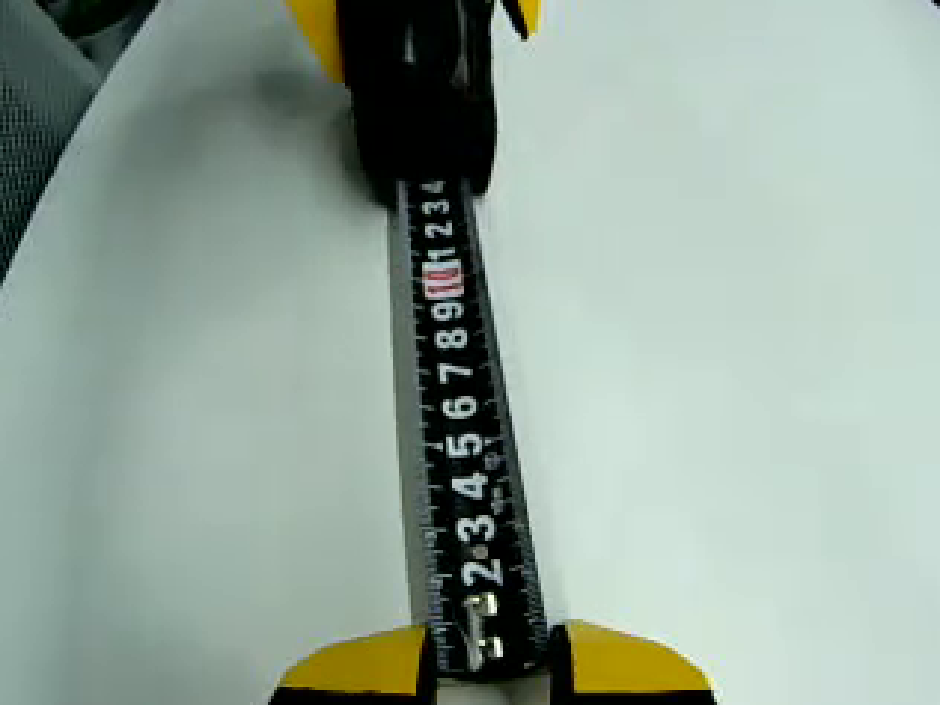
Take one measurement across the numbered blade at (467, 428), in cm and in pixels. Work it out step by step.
Actual size ≈ 2.6 cm
Edge pixels: (405, 439), (510, 421)
Size in pixels = √((510 − 405)² + (439 − 421)²) = 107 px
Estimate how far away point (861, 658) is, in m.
0.115
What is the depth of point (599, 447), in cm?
15.2
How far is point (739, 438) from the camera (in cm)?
15.2
